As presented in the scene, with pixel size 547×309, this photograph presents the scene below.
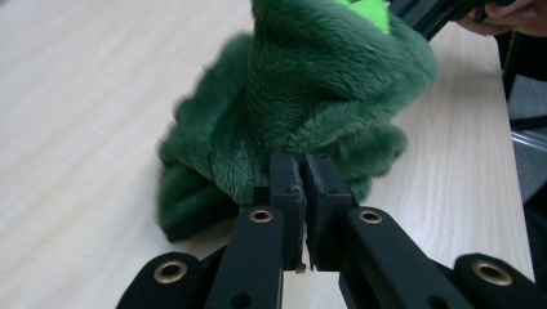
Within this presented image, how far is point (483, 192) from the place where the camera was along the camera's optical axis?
7.91 inches

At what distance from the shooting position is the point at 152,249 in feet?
0.511

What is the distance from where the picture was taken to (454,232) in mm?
180

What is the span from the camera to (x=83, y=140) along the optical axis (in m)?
0.193

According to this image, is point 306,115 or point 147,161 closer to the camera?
point 306,115

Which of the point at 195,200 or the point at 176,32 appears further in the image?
the point at 176,32

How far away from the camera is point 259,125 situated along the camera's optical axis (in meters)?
0.119

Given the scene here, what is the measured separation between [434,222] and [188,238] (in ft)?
0.511

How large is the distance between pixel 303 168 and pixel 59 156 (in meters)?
0.171

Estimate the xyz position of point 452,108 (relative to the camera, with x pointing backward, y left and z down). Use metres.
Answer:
(-0.251, -0.161, -0.042)

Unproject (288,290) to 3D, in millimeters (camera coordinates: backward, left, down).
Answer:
(-150, -8, 73)

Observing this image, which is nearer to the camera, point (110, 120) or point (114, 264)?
point (114, 264)

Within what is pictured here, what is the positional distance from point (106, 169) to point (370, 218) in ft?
0.567

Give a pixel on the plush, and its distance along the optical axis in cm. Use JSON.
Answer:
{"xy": [303, 97], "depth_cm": 10.6}

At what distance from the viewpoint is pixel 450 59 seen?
0.297 m

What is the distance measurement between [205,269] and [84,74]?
242 mm

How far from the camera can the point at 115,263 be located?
0.490 feet

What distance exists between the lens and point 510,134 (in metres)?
0.239
